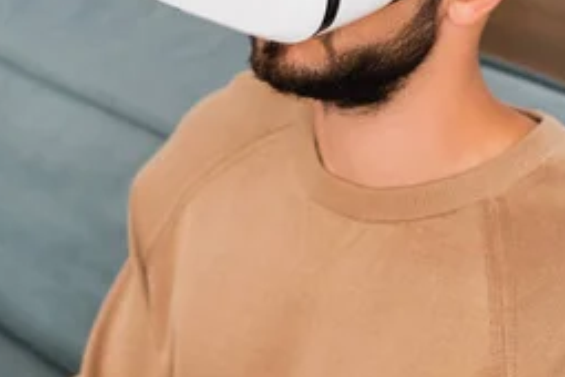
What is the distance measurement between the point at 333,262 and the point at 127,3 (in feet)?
2.27

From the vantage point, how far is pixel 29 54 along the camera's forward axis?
1.60 meters

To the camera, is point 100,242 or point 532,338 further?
point 100,242

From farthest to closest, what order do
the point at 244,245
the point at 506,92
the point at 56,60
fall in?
the point at 56,60
the point at 506,92
the point at 244,245

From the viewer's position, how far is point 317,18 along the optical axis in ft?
2.75

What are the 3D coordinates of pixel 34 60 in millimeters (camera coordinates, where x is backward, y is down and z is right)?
(-1587, -130, -252)

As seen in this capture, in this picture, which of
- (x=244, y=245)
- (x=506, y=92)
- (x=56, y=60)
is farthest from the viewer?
(x=56, y=60)

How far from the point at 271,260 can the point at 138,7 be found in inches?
24.6

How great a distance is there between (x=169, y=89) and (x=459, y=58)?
1.78 feet

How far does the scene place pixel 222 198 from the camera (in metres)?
1.10

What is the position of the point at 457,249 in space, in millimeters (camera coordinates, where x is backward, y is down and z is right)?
(-950, 38, 108)

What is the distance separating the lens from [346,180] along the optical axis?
102 cm

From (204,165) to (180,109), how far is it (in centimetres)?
31

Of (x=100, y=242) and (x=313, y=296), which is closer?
(x=313, y=296)

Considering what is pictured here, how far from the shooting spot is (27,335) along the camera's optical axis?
1582 millimetres

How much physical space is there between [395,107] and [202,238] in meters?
0.20

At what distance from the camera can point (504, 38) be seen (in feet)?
10.4

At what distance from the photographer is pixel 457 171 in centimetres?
97

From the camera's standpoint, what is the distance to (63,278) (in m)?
1.50

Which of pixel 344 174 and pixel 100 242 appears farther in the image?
pixel 100 242

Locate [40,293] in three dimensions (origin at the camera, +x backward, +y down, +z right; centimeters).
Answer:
(-153, 10, -24)

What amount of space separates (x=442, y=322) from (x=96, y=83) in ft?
2.16

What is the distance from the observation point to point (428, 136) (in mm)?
970
